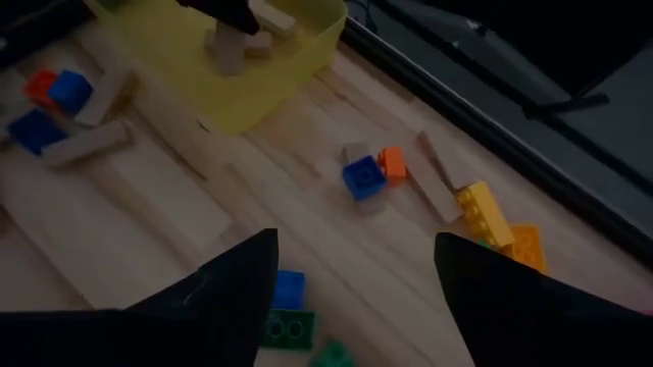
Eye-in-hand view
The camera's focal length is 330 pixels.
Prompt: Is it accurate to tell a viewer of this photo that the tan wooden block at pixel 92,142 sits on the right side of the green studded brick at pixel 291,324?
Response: No.

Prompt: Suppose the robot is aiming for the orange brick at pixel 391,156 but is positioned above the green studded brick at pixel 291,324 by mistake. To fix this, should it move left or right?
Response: Right.

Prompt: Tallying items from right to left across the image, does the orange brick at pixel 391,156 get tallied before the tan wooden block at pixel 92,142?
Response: Yes.

